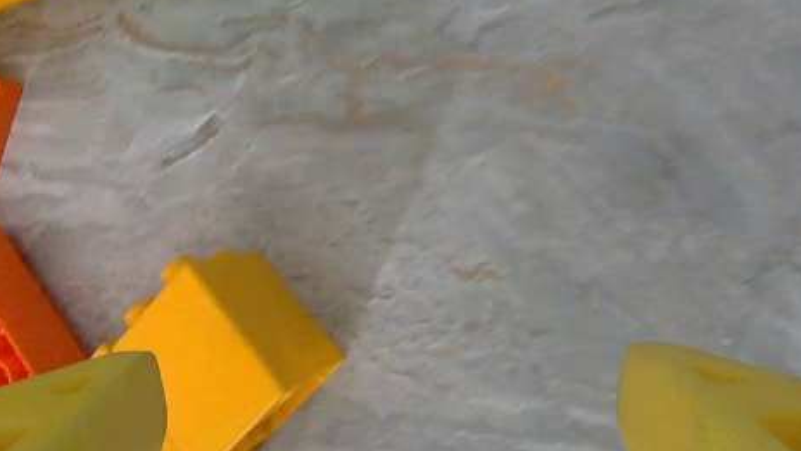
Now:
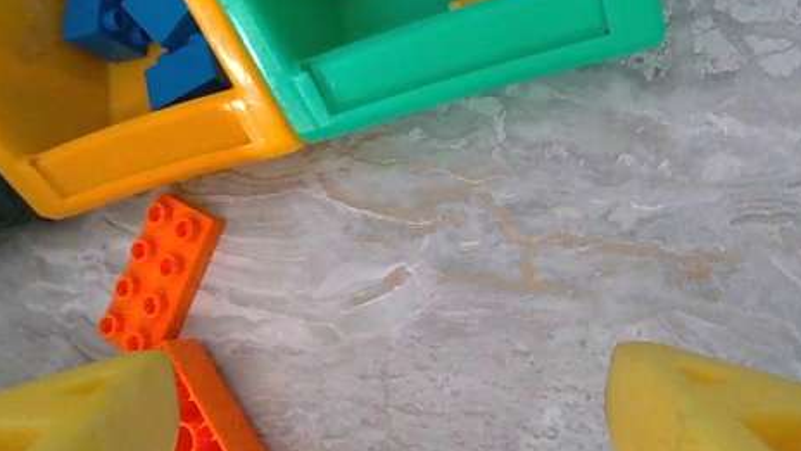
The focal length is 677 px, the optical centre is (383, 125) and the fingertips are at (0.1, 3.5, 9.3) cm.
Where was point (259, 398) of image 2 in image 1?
[71, 284]
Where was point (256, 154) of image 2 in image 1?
out of view
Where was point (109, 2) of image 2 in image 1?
out of view
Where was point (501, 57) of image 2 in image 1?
out of view
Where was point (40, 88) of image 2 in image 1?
out of view
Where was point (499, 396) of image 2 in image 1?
[327, 256]
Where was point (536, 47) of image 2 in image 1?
out of view
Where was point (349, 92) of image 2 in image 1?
out of view
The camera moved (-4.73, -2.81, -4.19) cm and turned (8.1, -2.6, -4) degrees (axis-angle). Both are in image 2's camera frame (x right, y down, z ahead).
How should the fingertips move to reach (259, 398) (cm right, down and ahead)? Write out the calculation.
Match in image 1: (71, 284)
Lens distortion: small
Corrected for the turn = (71, 284) rotated by (-8.1, 2.6, 4) degrees = (82, 363)
Shift in x = 82 - 259 = -177 px
Pixels from centre = 82 - 383 = -301 px
Depth = (focal length * move right - pixels from centre * move ahead) / shift = (677 * (-4.73) - (-301) * (-4.19)) / (-177) = (-3202.21 - 1261.19) / (-177) = -4463.4 / (-177) = 25.2 cm
Right of the camera = (x - centre x) * depth / focal length = (259 - 383) * 25.2 / 677 = -4.6 cm
Down from the camera = (y - centre y) * depth / focal length = (398 - 125) * 25.2 / 677 = 10.2 cm
Offset = (right, down, depth) - fingertips = (-4.6, 10.2, 25.2) - (0.1, 3.5, 9.3) = (-4.7, 6.7, 15.9) cm
Would the fingertips close on that exact spot? no
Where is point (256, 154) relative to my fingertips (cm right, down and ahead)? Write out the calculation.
Match in image 1: out of view, so can't triangulate
Depth by eye: about 23.8 cm
Right of the camera = (x - centre x) * depth / focal length = (256 - 383) * 23.8 / 677 = -4.5 cm
Down from the camera = (y - centre y) * depth / focal length = (154 - 125) * 23.8 / 677 = 1.0 cm
Offset = (right, down, depth) - fingertips = (-4.5, 1.0, 23.8) - (0.1, 3.5, 9.3) = (-4.6, -2.5, 14.5) cm
Would the fingertips close on that exact spot? no
